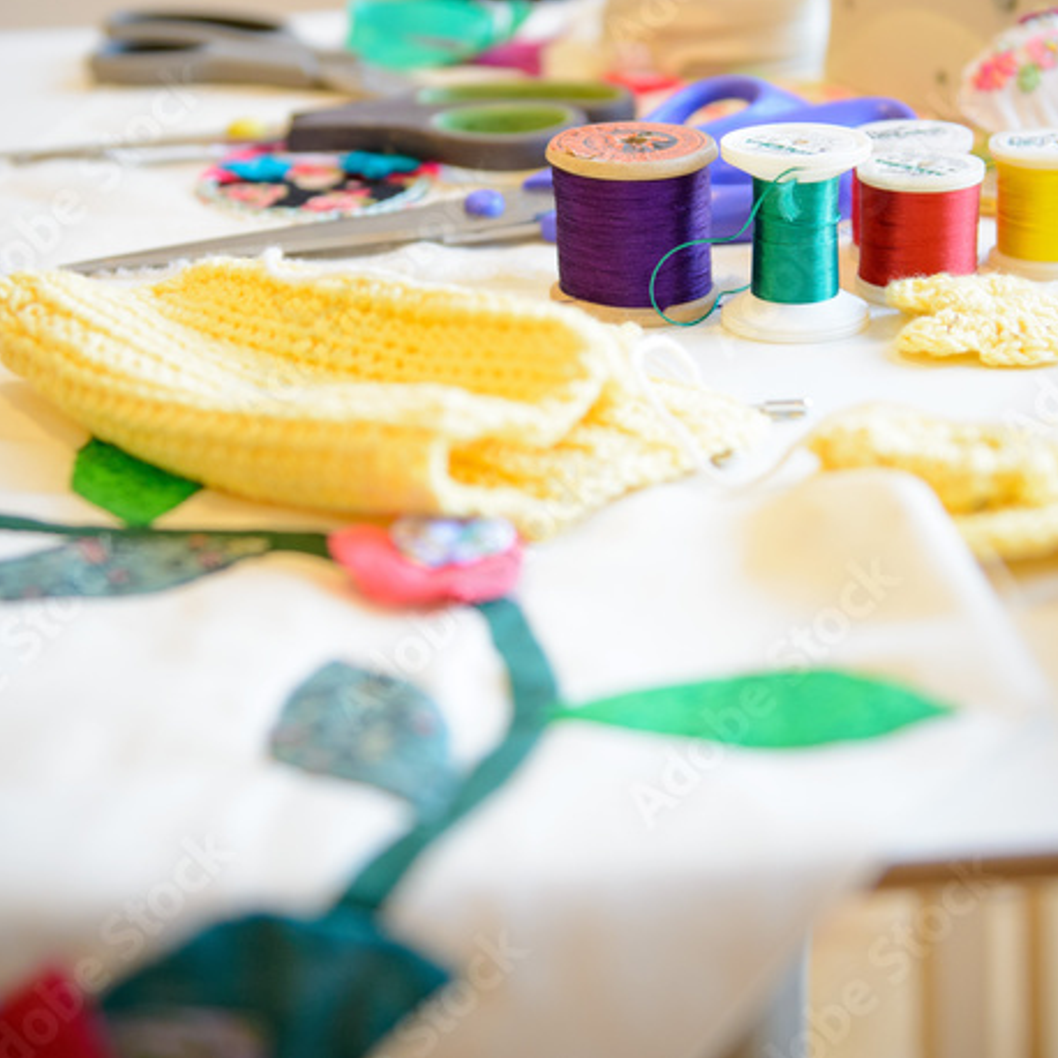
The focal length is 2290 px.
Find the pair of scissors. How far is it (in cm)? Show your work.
Pixel: (537, 188)
Opposite edges: (86, 271), (904, 105)
Size in the image = sqrt((904 - 86)**2 + (271 - 105)**2) = 835 px
True size ~ 18.0 cm
Distance = focal length * true size / size in the image = 2290 * 18.0 / 835 = 49.4 cm
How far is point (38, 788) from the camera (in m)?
0.31
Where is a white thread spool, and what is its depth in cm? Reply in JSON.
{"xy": [712, 12], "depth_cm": 63.3}
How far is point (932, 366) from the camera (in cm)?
42.8
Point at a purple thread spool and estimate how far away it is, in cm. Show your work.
Pixel: (634, 215)
Opposite edges: (620, 121), (647, 313)
Size in the image = sqrt((647 - 620)**2 + (313 - 121)**2) = 194 px
True size ~ 3.8 cm
Distance = focal length * true size / size in the image = 2290 * 3.8 / 194 = 44.9 cm
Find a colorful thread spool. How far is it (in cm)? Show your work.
Pixel: (795, 232)
Opposite edges: (793, 343), (798, 121)
Size in the image = sqrt((798 - 793)**2 + (343 - 121)**2) = 222 px
True size ~ 4.2 cm
Distance = focal length * true size / size in the image = 2290 * 4.2 / 222 = 43.3 cm
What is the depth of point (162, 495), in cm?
38.2
